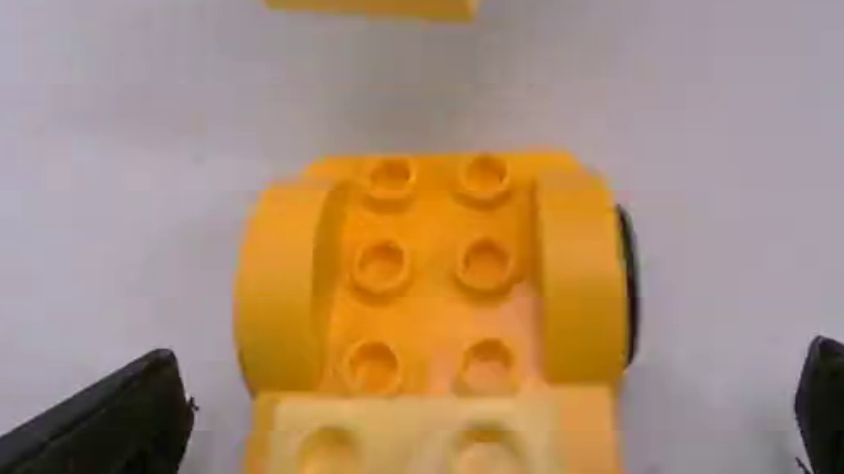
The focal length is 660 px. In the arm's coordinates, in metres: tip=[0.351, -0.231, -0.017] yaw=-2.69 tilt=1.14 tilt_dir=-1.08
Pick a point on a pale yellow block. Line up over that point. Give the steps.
Pale yellow block: pixel (413, 471)
Where the gripper would land: (490, 379)
Gap right in the image ≈ -0.007 m
Gap up in the image ≈ -0.016 m
Image right, in the arm's axes = (cos(yaw), sin(yaw)) = (cos(-2.69), sin(-2.69)) = (-0.900, -0.436)
Image up, in the arm's axes = (-sin(yaw), cos(yaw)) = (0.436, -0.900)
Move = gap right · image right + gap up · image up = -0.007 · (-0.900, -0.436) + (-0.016) · (0.436, -0.900) = (-0.001, 0.017) m
New position = tip + move = (0.351, -0.231) + (-0.001, 0.017) = (0.350, -0.214) m
Length of the move = √((-0.001)² + 0.017²) = 0.017 m
Lined up to begin with (within 0.02 m)? 0.017 < 0.02, so yes
